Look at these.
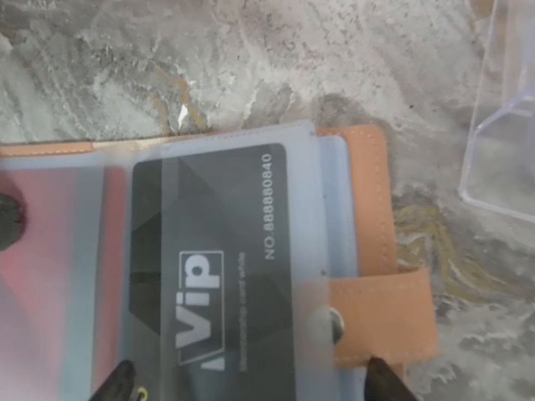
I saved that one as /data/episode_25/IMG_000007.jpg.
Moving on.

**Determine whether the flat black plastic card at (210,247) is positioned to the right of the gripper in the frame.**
No.

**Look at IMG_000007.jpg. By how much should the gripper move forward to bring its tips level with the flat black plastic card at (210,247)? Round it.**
About 1 inch.

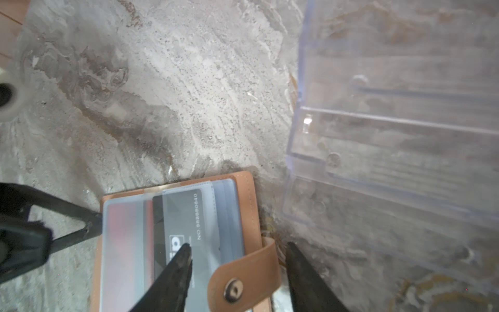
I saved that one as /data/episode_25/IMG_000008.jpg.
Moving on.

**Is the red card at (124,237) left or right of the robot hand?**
Left.

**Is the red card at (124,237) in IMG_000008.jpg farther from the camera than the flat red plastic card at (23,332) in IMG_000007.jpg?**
Yes.

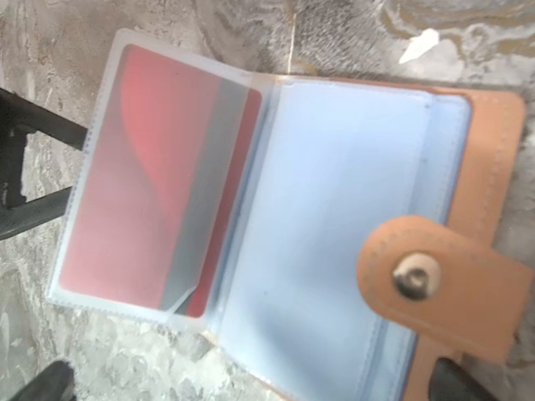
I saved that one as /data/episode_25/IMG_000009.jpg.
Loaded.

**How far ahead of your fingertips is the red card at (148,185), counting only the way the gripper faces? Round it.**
About 2 inches.

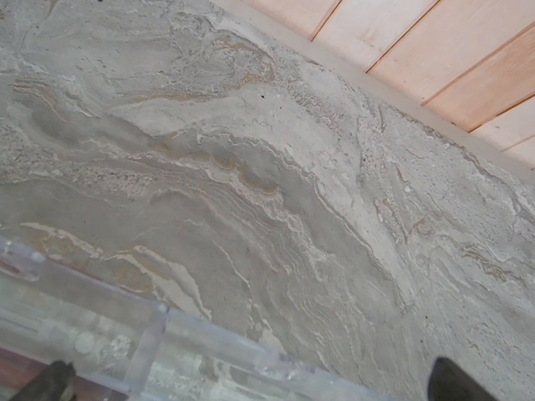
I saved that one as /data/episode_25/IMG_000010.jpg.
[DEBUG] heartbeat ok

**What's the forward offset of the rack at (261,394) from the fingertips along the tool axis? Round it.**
About 3 inches.

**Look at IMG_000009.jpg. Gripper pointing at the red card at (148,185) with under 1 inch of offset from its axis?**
No.

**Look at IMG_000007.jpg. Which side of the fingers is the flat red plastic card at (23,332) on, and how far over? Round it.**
Left: 3 inches.

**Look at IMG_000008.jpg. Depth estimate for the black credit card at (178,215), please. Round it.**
About 5 inches.

